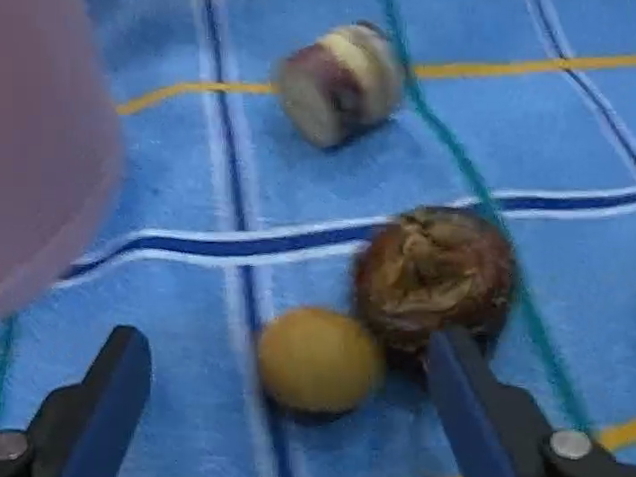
Scanning the photo from top to bottom, which of the brown kiwi-like fruit located at (432, 270) or the small yellow fruit located at (317, 359) would you reach first?
the brown kiwi-like fruit
To shove the brown kiwi-like fruit located at (432, 270) toward the middle of the image, which side of it do you press on, right or left?
right
With zero at the image's left edge, would a horizontal ruler reading at the small yellow fruit located at (317, 359) exceed one at the brown kiwi-like fruit located at (432, 270)?
no
